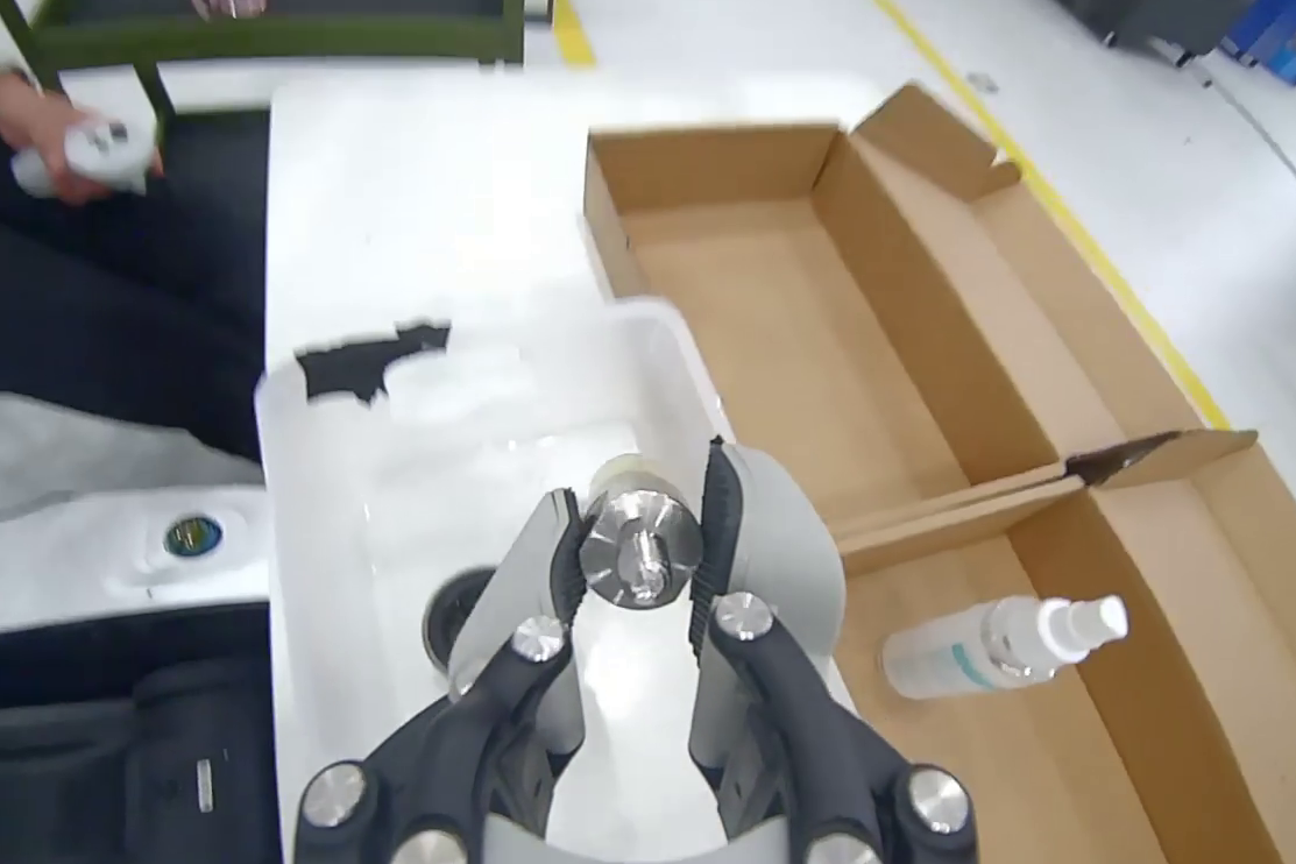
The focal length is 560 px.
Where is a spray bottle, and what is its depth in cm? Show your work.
Location: (999, 638)
Edges: (995, 600), (1015, 689)
Size in pixels = √((1015 − 995)² + (689 − 600)²) = 91 px
Actual size ≈ 4.0 cm
Depth = focal length × actual size ÷ size in pixels = 560 × 4.0 ÷ 91 = 24.6 cm
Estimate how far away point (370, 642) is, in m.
0.286
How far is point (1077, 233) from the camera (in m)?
1.619
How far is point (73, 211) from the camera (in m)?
0.476
